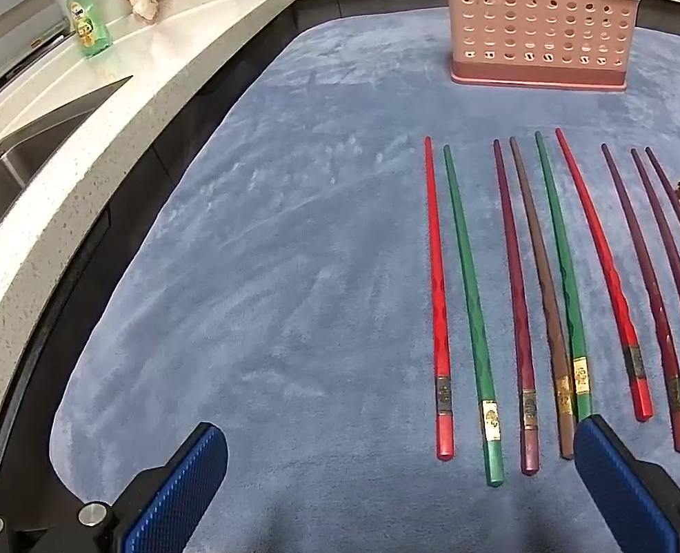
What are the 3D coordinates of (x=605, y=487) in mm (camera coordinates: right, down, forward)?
(64, 52, 80)

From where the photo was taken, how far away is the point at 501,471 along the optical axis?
6.34 inches

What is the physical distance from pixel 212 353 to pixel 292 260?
77 mm

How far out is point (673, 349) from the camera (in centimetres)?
16.9

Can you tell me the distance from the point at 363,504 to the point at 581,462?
0.346 ft

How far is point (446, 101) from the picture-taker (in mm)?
356

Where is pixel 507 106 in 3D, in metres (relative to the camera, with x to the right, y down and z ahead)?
(0.145, -0.155, 0.338)

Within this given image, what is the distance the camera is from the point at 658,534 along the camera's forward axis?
52 mm

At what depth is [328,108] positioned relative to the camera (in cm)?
38.8

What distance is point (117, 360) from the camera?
25.6 cm

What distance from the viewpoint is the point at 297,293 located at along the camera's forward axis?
253mm

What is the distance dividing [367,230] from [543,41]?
25.6cm

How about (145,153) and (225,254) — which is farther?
(145,153)

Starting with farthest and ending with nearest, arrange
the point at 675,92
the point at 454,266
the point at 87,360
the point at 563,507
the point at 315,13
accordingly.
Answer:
the point at 315,13, the point at 675,92, the point at 87,360, the point at 454,266, the point at 563,507

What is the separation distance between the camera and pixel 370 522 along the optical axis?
164 millimetres

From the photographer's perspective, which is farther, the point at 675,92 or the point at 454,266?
the point at 675,92

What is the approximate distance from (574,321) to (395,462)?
115mm

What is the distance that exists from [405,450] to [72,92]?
2.562ft

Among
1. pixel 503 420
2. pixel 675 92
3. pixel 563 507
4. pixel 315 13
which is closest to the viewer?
pixel 563 507

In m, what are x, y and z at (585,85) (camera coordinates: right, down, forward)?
(0.236, -0.195, 0.339)

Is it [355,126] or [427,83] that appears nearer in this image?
[355,126]

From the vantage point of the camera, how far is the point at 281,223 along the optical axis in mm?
296

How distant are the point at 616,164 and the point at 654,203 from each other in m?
0.05
